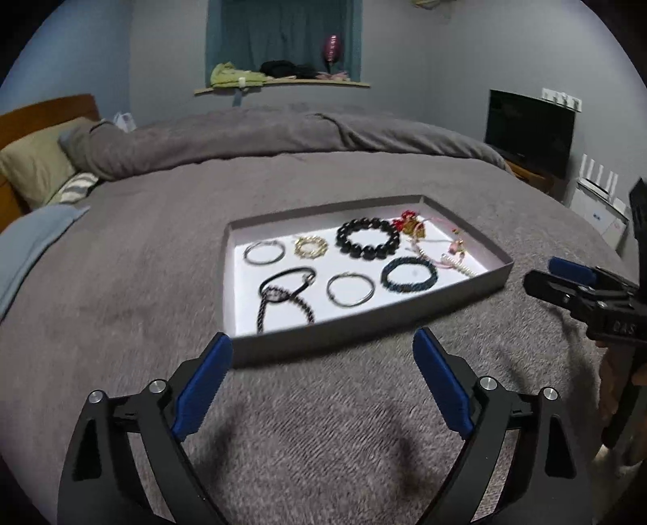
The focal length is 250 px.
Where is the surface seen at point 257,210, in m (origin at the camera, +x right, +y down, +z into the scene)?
(-0.109, -0.093, 0.392)

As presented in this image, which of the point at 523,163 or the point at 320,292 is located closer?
the point at 320,292

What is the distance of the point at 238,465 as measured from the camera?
10.3 cm

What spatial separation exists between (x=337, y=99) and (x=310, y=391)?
2477mm

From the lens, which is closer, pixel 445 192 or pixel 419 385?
pixel 419 385

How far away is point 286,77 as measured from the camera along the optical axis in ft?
5.793

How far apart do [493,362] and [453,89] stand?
2.477m

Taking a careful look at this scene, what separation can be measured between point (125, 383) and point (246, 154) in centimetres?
72.1

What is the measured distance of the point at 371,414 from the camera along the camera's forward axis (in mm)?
137

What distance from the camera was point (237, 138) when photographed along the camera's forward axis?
686mm

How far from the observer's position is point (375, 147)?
741mm

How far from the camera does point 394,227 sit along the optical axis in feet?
1.051

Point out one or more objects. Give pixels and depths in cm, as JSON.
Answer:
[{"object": "bed", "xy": [161, 263], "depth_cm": 27.9}]

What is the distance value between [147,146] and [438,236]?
0.935 meters

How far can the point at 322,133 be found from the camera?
719mm

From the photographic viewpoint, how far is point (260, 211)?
0.389 metres

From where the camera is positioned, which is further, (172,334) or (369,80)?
(369,80)

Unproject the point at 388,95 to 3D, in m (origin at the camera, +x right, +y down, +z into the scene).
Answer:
(0.656, -1.727, 2.019)
